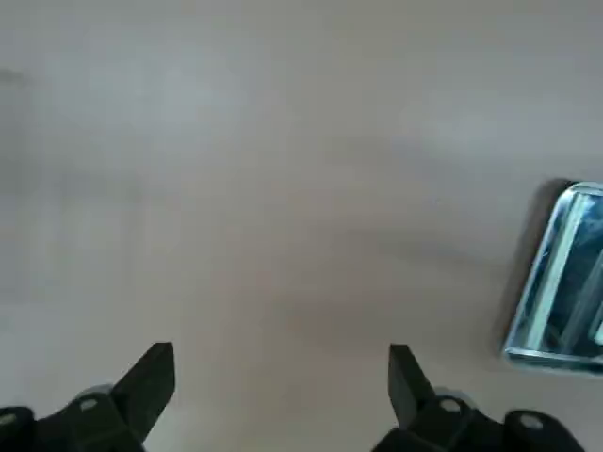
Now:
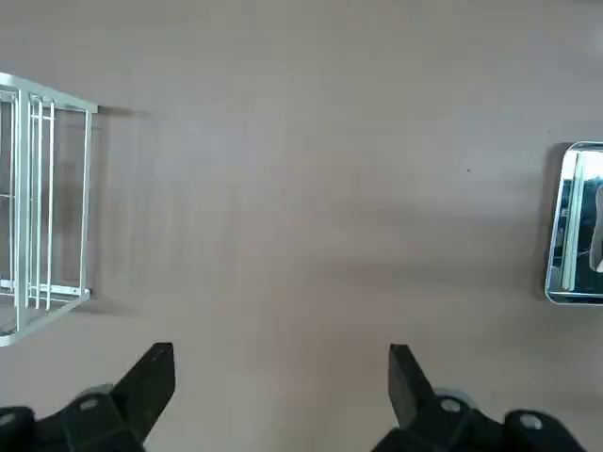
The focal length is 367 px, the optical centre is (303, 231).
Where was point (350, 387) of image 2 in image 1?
[270, 424]
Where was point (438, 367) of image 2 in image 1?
[372, 413]
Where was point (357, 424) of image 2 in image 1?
out of view
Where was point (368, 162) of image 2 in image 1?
[316, 175]
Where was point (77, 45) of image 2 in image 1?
out of view
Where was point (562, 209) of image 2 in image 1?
[544, 258]
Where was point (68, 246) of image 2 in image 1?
out of view
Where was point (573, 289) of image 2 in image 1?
[537, 348]
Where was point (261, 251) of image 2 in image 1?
[173, 269]
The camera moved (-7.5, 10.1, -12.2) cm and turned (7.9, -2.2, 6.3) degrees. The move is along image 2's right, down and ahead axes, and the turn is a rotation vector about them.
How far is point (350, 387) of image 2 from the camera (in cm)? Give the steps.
Match in image 1: (270, 424)
Lens distortion: small
Corrected for the turn = (270, 424) rotated by (-7.9, 2.2, -6.3) degrees = (308, 496)
Parallax in y = 496 − 387 = 109 px
Pixels from centre = 496 − 231 = 265 px
Depth = (focal length × move down − pixels from centre × move ahead) ÷ parallax = (367 × 10.1 − 265 × (-12.2)) ÷ 109 = (3706.7 − (-3233)) ÷ 109 = 6939.7 ÷ 109 = 63.7 cm
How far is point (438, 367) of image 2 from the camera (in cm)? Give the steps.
Match in image 1: (372, 413)
Lens distortion: small
Corrected for the turn = (372, 413) rotated by (-7.9, 2.2, -6.3) degrees = (417, 473)
Parallax in y = 473 − 367 = 106 px
Pixels from centre = 473 − 231 = 242 px
Depth = (focal length × move down − pixels from centre × move ahead) ÷ parallax = (367 × 10.1 − 242 × (-12.2)) ÷ 106 = (3706.7 − (-2952.4)) ÷ 106 = 6659.1 ÷ 106 = 62.8 cm
